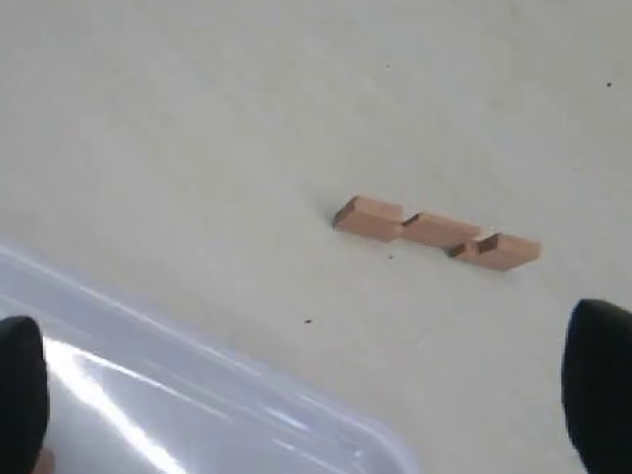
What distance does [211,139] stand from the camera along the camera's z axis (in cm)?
26.6

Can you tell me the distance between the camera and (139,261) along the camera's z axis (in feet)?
0.80

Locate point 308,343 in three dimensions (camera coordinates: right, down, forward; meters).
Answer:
(-0.003, 0.039, 0.255)

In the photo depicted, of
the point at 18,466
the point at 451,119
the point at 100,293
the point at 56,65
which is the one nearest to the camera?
the point at 18,466

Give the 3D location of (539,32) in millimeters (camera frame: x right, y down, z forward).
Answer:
(108, -99, 333)

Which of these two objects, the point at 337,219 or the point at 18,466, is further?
the point at 337,219

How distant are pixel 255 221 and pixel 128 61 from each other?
81 millimetres

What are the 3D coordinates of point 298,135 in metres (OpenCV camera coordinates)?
(-0.007, -0.042, 0.278)

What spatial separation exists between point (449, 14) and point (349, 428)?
19.3 cm

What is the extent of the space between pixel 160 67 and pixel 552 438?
0.21 m

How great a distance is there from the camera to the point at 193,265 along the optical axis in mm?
250

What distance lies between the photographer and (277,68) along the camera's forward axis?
0.28 m

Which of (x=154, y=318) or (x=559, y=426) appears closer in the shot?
(x=154, y=318)

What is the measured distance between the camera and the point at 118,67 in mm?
262

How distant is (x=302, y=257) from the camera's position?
0.26 metres

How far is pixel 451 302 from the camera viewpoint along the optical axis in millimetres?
278

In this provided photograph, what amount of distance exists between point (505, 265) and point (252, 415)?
11.7cm

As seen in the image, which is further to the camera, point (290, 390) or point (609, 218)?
point (609, 218)

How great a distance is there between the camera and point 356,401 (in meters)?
0.25

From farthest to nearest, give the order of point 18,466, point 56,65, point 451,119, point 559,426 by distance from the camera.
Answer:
point 451,119
point 559,426
point 56,65
point 18,466

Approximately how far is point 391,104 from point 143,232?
12.1cm

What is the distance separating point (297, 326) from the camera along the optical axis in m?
0.26

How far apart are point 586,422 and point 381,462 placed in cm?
14.3
